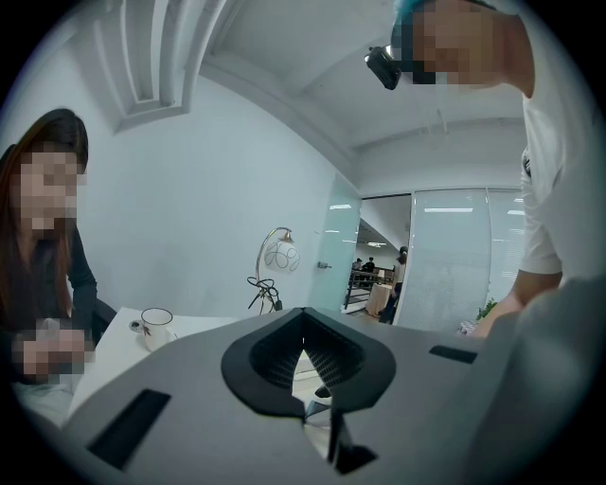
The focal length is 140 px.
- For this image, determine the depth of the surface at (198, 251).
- Approx. 98.8 cm.
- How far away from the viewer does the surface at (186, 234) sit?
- Approx. 92.3 cm.
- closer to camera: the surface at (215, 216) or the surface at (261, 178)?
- The surface at (215, 216).
